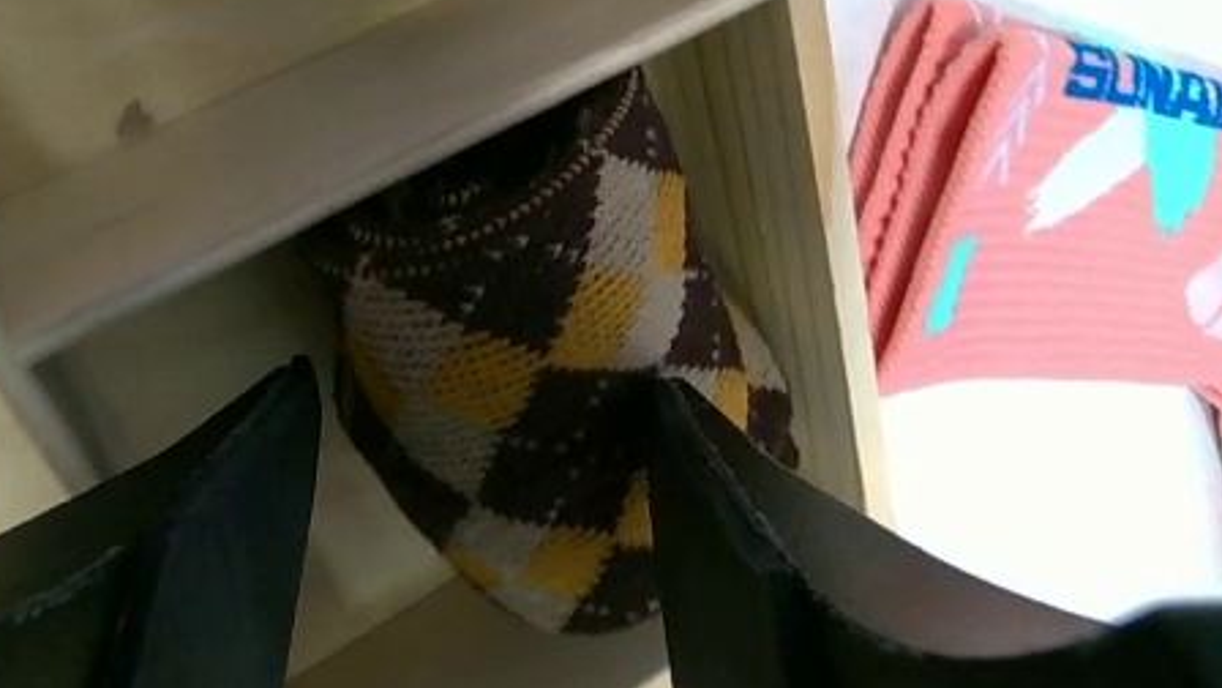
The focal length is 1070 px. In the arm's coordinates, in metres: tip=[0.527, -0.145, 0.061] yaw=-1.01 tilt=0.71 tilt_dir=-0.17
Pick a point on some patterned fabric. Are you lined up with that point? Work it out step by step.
Patterned fabric: at (519, 288)
Going straight down, the gripper lands at: (482, 395)
Gap right in the image ≈ 0.000 m
Gap up in the image ≈ 0.020 m
Image right, in the arm's axes = (cos(yaw), sin(yaw)) = (cos(-1.01), sin(-1.01)) = (0.532, -0.847)
Image up, in the arm's axes = (-sin(yaw), cos(yaw)) = (0.847, 0.532)
Move = gap right · image right + gap up · image up = 0.000 · (0.532, -0.847) + 0.020 · (0.847, 0.532) = (0.017, 0.011) m
Target = tip + move = (0.527, -0.145) + (0.017, 0.011) = (0.544, -0.134) m
Length of the move = √(0.017² + 0.011²) = 0.02025 m
Lined up (within 0.02 m)? 0.02025 ≥ 0.02, so no
